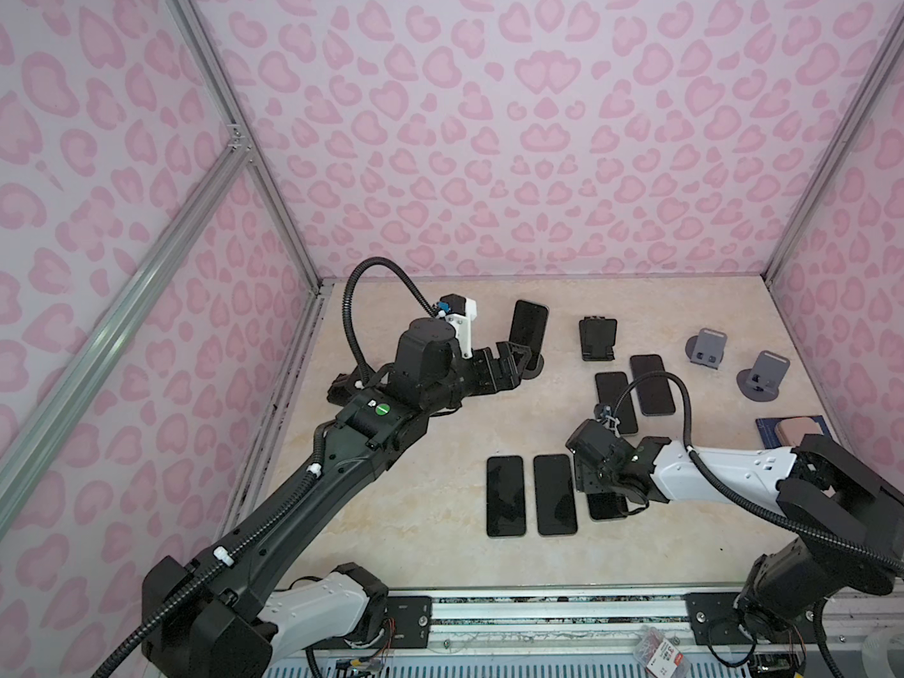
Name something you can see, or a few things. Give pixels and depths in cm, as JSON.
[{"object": "round stand", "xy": [763, 382], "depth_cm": 97.8}, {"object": "silver front left phone", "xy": [642, 363], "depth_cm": 105.4}, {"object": "black folding stand", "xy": [599, 325], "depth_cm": 102.8}, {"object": "aluminium base rail", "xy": [862, 610], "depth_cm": 76.3}]
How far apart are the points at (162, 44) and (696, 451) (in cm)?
99.3
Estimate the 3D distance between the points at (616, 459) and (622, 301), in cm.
56.6
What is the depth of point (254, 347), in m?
1.010
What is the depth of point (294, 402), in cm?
101.3
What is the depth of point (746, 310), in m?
1.187
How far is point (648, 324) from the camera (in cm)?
114.0
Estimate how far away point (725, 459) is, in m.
0.552
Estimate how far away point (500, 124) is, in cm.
96.1
